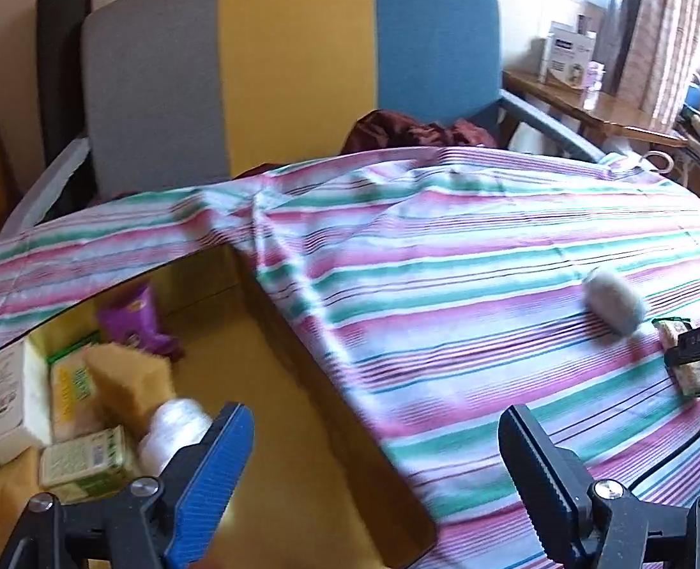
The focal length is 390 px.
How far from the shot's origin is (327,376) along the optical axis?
22.3cm

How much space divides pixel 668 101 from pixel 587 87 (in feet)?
1.818

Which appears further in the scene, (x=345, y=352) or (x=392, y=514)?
(x=345, y=352)

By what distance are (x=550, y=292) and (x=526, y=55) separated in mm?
1292

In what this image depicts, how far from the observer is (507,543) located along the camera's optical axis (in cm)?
18.4

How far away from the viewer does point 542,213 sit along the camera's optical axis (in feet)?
1.571

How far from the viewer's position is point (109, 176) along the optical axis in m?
0.864

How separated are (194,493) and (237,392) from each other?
207 millimetres

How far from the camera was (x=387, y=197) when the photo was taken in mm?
463

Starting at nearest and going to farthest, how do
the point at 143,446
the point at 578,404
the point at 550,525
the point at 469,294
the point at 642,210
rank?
the point at 550,525 → the point at 143,446 → the point at 578,404 → the point at 469,294 → the point at 642,210

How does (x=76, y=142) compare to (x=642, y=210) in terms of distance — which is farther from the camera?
(x=76, y=142)

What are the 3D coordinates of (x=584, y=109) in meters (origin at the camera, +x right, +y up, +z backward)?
(0.671, 0.519, -0.911)

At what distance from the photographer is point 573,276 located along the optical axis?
38.4cm

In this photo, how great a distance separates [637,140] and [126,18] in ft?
4.893

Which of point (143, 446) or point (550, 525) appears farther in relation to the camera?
point (143, 446)

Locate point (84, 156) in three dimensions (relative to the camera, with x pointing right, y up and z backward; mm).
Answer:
(-673, 327, -788)

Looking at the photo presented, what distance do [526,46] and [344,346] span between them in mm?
1439

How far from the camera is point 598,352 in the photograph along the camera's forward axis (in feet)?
0.993

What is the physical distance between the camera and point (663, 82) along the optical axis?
1.074m

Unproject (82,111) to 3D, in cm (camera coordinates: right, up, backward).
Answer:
(-72.8, 46.9, -80.2)

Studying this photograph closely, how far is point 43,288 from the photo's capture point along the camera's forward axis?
14.26 inches

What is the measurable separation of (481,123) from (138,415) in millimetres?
1082

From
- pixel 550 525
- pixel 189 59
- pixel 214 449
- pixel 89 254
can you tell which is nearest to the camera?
pixel 550 525
